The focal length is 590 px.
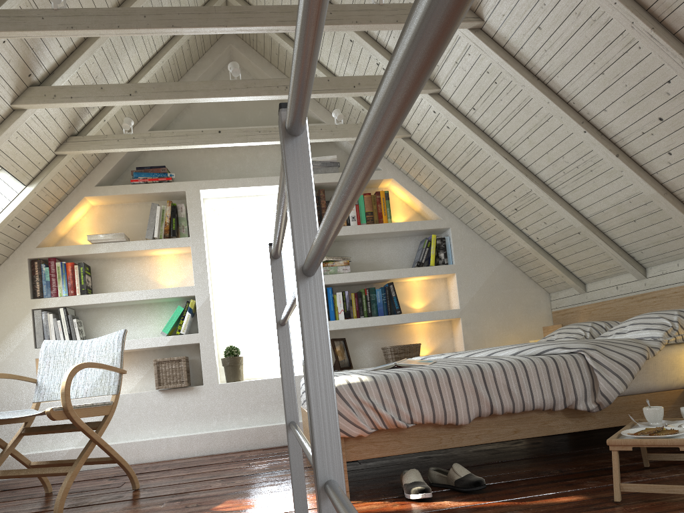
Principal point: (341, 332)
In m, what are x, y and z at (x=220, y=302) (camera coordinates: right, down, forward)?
(-0.87, -0.22, 4.24)

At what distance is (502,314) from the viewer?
424 centimetres

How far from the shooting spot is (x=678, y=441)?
67.7 inches

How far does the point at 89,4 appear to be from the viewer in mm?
2728

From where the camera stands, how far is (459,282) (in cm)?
421

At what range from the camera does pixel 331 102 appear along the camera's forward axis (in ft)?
13.1

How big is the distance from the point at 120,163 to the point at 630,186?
3138 mm

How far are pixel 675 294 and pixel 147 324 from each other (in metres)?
3.22

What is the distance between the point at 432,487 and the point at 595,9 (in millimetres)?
1830

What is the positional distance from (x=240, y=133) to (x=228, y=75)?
1.04 m

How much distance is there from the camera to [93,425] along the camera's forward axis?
2.73m

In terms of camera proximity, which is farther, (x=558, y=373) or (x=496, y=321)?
(x=496, y=321)

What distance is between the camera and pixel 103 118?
11.4 ft

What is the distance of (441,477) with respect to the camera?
222 cm

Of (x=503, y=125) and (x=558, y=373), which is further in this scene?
(x=503, y=125)

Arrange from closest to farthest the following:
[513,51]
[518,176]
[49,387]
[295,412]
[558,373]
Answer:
[295,412] < [558,373] < [513,51] < [49,387] < [518,176]

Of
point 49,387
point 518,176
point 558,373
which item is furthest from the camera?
point 518,176

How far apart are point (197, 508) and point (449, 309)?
2.65 meters

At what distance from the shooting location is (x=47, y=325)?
150 inches

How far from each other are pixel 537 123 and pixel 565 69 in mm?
400

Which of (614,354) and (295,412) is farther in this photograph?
(614,354)

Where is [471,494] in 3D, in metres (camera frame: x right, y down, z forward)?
(0.46, 0.57, 2.08)

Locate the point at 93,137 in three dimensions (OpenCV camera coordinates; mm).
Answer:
(-1438, -1126, 3394)
